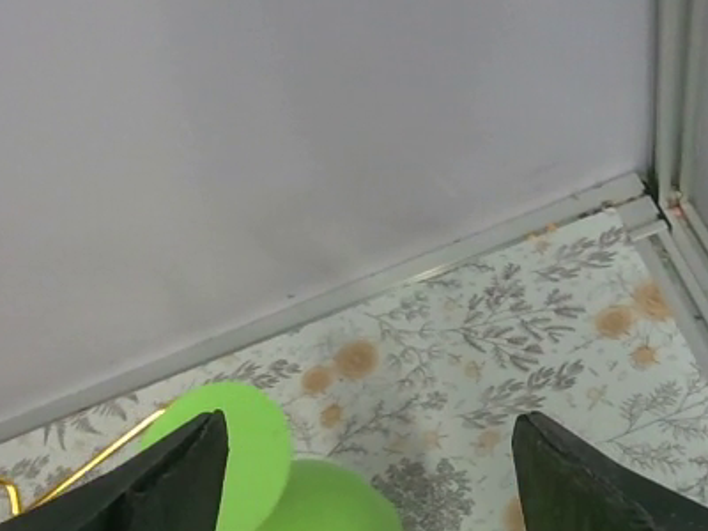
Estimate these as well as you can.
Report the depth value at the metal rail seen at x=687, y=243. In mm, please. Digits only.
599
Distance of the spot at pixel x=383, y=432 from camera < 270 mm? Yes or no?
No
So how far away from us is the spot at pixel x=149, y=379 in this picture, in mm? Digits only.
693
